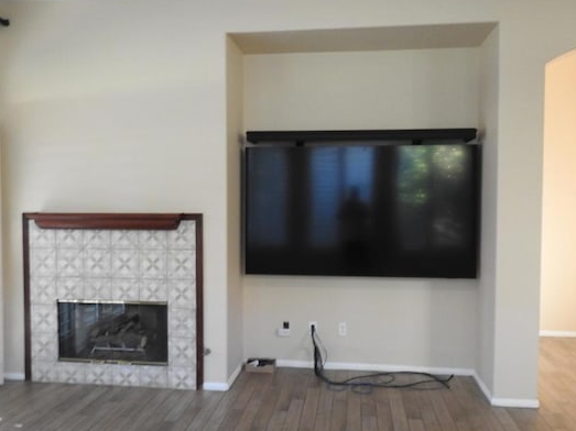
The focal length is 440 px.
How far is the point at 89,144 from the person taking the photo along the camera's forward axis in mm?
3531

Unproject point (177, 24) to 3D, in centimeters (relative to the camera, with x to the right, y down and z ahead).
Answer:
(-85, -148, 341)

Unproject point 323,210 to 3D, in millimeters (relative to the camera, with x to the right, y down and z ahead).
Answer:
(287, -40, 3571)

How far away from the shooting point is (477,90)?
361 centimetres

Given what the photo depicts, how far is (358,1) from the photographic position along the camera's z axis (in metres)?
3.25

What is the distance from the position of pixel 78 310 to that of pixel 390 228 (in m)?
2.62

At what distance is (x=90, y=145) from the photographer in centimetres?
353

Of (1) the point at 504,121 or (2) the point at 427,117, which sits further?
(2) the point at 427,117

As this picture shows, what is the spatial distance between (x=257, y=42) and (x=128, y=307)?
2376mm

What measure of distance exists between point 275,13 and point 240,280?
2.18 meters

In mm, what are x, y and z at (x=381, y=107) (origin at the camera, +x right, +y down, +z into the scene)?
(792, -918, 3712)

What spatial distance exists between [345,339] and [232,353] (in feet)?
3.20

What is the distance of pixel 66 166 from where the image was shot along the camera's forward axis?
3550 mm

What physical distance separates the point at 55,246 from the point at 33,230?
23cm

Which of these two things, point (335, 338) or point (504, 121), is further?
point (335, 338)

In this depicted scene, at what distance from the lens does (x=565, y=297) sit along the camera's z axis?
15.5 ft

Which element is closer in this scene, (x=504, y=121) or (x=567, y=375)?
(x=504, y=121)

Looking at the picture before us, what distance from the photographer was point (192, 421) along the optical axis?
116 inches

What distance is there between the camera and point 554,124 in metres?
4.60

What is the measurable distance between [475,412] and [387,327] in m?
0.94

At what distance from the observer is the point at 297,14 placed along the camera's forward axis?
3.30 meters
